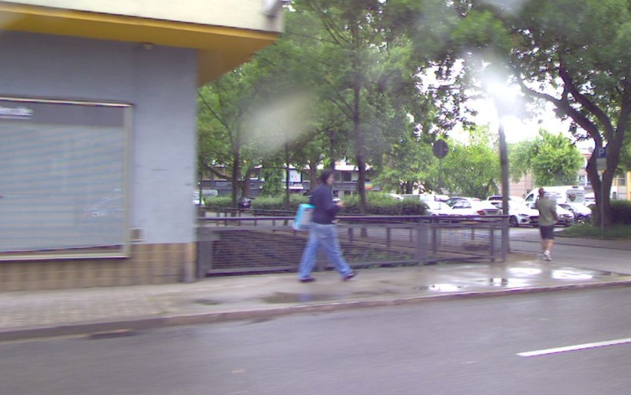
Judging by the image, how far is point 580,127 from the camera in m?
28.3

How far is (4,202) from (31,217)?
39 centimetres

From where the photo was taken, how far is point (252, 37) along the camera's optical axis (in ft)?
33.0

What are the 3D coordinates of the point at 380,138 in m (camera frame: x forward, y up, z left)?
(49.80, 4.47, -5.24)

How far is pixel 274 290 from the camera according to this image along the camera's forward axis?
36.7 ft

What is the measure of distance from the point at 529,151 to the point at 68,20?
74174 mm

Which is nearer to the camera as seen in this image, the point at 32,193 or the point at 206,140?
the point at 32,193

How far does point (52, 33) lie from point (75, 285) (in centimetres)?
363

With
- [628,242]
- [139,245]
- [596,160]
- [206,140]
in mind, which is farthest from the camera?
[206,140]

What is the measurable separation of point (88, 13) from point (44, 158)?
7.31 ft

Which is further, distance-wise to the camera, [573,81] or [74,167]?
[573,81]

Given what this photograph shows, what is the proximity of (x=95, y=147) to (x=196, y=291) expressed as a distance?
8.96 feet

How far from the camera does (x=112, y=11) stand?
9316 millimetres

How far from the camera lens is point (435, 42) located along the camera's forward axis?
12.6 m

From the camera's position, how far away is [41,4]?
29.7ft

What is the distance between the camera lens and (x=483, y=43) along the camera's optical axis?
1159 centimetres

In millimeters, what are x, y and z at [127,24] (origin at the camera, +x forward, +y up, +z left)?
(9625, 2431, 2706)

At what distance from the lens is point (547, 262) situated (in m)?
12.9

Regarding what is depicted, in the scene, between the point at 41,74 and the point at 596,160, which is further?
the point at 596,160

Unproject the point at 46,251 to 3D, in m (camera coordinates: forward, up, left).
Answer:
(9.94, -0.76, 3.90)

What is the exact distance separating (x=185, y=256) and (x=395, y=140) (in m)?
45.0

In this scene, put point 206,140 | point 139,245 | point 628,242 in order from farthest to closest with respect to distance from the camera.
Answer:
1. point 206,140
2. point 628,242
3. point 139,245

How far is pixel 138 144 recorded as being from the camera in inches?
408
